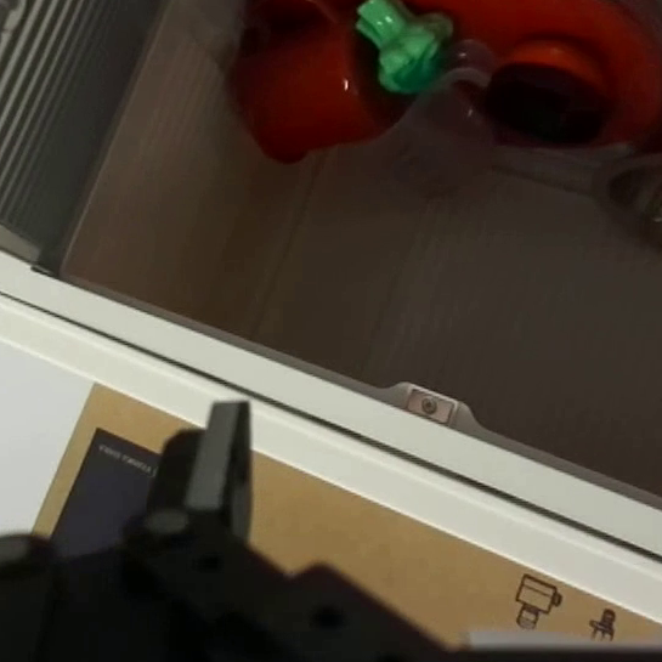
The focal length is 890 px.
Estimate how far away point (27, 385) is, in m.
0.745
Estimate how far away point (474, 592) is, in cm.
36.6
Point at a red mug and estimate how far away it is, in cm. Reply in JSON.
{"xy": [313, 101], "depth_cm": 54.3}
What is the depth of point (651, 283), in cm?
59.8
